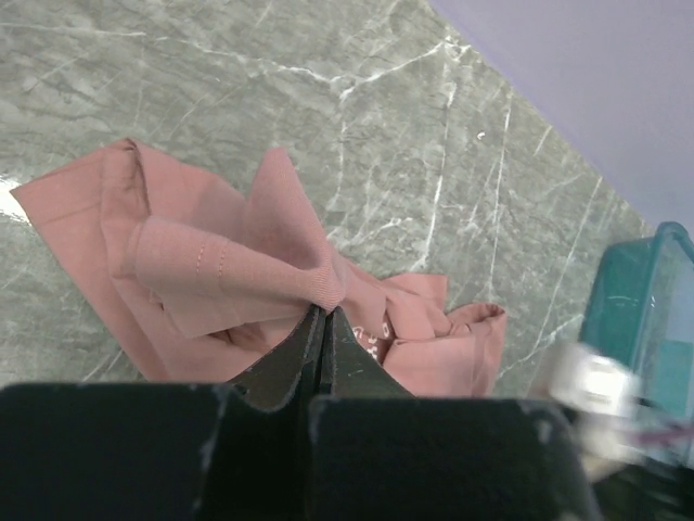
Distance, the spot at pixel (550,239) to the spot at pixel (485,305)?
A. 115 cm B. 61 cm C. 32 cm D. 17 cm
-> D
Which one is less deep in the scene, the spot at pixel (487,139) or the spot at pixel (252,358)?
A. the spot at pixel (487,139) B. the spot at pixel (252,358)
-> B
Is the spot at pixel (485,305) farther from the camera than the spot at pixel (158,150)?
A. Yes B. No
-> A
Which has the lower depth value, the spot at pixel (399,201) or the spot at pixel (41,269)?
A. the spot at pixel (399,201) B. the spot at pixel (41,269)
-> B
